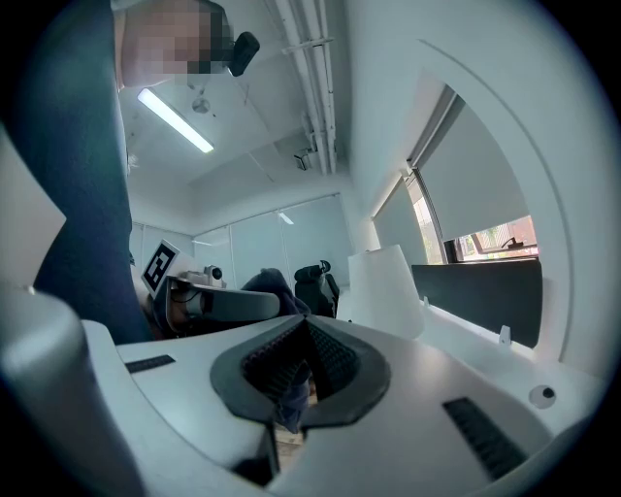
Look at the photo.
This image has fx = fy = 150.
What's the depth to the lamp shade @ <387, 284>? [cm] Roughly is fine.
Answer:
about 23 centimetres
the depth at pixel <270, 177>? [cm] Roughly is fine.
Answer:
about 297 centimetres
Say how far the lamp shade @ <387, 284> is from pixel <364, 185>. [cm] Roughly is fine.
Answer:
about 213 centimetres
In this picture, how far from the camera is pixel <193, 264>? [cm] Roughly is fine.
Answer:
about 17 centimetres
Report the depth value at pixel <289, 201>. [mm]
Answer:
about 2969 millimetres
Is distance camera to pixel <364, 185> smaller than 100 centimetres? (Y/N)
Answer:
N
